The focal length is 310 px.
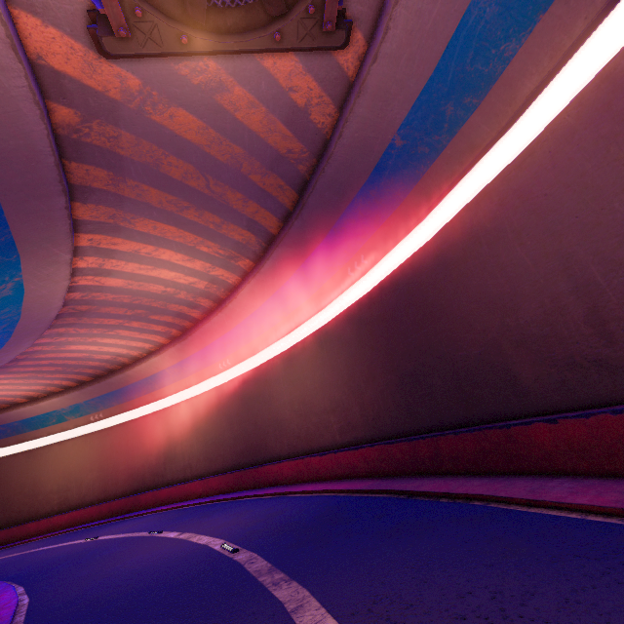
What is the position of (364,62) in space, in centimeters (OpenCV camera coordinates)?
(145, -692, 866)

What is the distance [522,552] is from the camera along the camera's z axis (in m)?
4.84

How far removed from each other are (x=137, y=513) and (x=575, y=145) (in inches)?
1276

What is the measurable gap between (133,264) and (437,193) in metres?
13.9

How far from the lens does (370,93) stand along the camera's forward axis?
9.00 meters

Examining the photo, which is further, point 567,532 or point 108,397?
point 108,397

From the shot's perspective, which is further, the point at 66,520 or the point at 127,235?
the point at 66,520

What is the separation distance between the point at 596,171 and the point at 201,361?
24651 millimetres

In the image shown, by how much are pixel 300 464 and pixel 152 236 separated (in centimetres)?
1398

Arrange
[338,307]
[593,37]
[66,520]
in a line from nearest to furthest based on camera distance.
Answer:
1. [593,37]
2. [338,307]
3. [66,520]

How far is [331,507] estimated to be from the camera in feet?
35.2

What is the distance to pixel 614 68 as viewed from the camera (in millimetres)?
6141

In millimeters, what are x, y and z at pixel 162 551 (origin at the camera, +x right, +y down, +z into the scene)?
(-5235, 8373, 10914)

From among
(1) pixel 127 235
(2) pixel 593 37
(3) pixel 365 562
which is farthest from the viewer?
(1) pixel 127 235

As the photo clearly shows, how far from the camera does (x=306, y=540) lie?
26.3ft

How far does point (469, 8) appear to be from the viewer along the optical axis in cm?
714

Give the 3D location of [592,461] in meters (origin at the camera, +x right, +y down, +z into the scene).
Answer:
(6.10, 3.26, 6.79)

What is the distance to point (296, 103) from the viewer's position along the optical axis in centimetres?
979

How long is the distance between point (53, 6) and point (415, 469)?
52.9 feet

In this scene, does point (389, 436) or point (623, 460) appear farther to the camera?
point (389, 436)

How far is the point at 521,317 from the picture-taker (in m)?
8.49

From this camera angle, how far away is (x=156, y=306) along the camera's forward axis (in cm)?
1967

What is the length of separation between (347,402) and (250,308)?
8453mm
